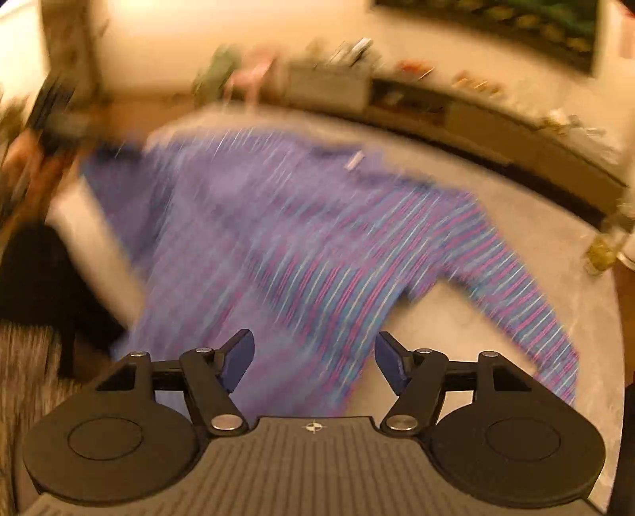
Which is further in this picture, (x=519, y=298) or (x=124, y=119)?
(x=124, y=119)

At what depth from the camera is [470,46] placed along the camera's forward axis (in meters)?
1.243

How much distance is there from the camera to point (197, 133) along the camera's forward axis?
617 mm

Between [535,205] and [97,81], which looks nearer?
[535,205]

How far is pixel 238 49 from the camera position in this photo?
2.050 meters

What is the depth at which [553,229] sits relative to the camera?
1.416ft

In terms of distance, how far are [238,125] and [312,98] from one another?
4.405 ft

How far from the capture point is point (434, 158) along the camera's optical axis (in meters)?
0.589

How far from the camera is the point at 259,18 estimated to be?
1748 mm

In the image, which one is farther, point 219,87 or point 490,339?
point 219,87

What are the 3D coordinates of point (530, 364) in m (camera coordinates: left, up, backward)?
(-0.242, -0.109, -0.263)

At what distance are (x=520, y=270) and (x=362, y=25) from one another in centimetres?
200.6

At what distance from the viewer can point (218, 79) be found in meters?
2.175

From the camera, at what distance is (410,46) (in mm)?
1443

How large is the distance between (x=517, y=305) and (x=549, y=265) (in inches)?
5.49

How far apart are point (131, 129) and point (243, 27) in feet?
4.648

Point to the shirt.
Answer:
(278,238)

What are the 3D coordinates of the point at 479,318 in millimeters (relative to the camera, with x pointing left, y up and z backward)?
(-187, -58, -307)
